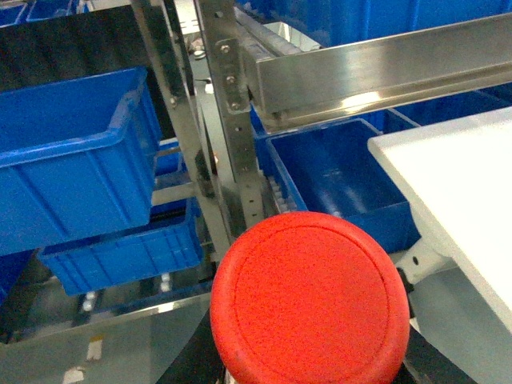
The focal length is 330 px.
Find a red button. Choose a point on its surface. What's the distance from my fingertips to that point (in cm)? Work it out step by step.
Where the fingertips would meet: at (291, 270), depth ≈ 10.0 cm
Red button: at (310, 301), depth ≈ 6.5 cm
Forward = object depth − fingertip depth = 6.5 − 10.0 = -3.5 cm
Right of the fingertips ≈ 0.1 cm
Down from the fingertips ≈ -0.2 cm
Total distance = √(forward² + right² + down²) = √((-3.5)² + 0.1² + (-0.2)²) = 3.5 cm
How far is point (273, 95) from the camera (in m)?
0.420
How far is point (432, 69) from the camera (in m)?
0.435
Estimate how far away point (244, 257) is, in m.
0.061
